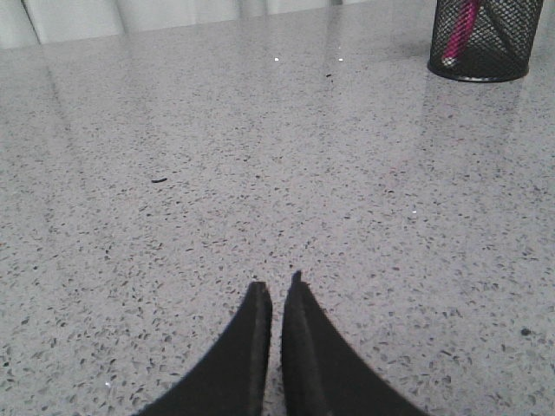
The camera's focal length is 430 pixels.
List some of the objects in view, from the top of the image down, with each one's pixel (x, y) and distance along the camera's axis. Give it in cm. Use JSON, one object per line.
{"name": "pink pen", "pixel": [463, 29], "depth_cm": 33.8}
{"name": "black mesh pen holder", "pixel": [483, 41], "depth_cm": 33.2}

